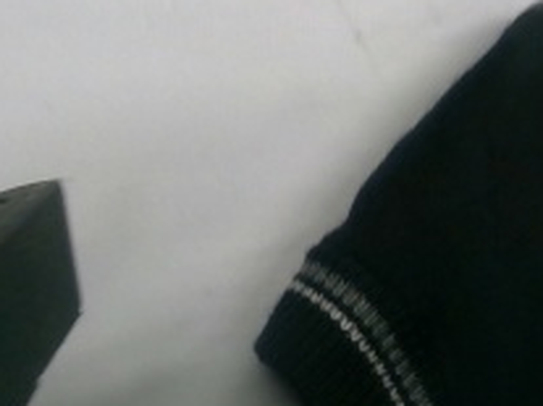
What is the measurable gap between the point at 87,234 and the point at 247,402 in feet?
0.17

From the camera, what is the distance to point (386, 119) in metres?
0.16

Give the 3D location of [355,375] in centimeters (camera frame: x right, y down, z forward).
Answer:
(1.8, 3.7, 11.9)

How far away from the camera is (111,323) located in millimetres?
120

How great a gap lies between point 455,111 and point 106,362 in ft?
0.37

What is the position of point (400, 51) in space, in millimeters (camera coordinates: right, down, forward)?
(38, -45, 170)

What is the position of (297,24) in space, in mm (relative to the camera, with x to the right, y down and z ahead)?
(8, -50, 166)

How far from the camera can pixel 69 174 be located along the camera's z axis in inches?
5.19

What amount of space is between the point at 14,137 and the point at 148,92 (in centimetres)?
3.3

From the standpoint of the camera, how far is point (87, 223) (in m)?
0.13

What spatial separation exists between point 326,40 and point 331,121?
0.089ft

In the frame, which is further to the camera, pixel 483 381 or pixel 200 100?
pixel 200 100

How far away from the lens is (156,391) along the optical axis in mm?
115

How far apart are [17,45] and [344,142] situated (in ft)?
0.28

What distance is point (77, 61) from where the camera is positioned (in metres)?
0.14

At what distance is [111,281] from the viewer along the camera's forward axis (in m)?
0.12

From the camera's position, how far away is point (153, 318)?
0.12 metres

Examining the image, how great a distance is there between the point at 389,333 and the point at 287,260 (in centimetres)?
2.9

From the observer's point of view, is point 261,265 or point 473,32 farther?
point 473,32

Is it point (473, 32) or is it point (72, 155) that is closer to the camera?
point (72, 155)

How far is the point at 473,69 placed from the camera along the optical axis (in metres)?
0.17
